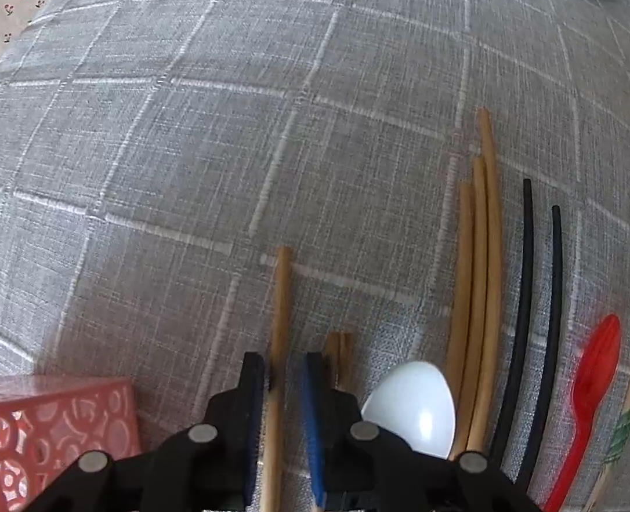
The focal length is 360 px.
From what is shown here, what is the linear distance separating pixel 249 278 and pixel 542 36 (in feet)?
0.741

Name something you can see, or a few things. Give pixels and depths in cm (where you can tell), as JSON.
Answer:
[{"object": "pink perforated basket", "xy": [8, 432], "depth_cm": 4.6}, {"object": "white spoon", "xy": [414, 409], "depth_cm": 10.5}, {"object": "grey checked tablecloth", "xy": [240, 102], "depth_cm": 14.3}, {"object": "single wooden chopstick", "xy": [281, 305], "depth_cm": 12.5}, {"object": "red spoon", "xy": [594, 374]}]

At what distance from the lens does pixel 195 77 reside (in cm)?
14.7

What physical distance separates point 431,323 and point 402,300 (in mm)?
14

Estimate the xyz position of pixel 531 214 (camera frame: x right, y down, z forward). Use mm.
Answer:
(92, -18, 131)

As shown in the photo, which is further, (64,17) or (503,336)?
(64,17)

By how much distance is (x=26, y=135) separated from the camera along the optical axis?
14.3 cm

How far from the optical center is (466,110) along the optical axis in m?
0.144

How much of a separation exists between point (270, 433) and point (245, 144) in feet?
0.368

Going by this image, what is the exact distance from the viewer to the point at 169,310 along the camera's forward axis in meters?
0.126

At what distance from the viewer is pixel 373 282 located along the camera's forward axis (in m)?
0.128

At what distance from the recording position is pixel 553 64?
15.3 centimetres

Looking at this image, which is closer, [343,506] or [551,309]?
[343,506]

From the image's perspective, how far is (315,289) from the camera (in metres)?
0.127

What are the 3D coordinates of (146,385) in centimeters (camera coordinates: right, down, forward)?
(-6.4, 5.0, 11.9)

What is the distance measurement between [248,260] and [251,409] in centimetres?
5.8

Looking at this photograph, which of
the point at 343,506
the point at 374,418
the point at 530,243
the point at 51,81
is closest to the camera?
the point at 343,506

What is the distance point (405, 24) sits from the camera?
6.09 inches
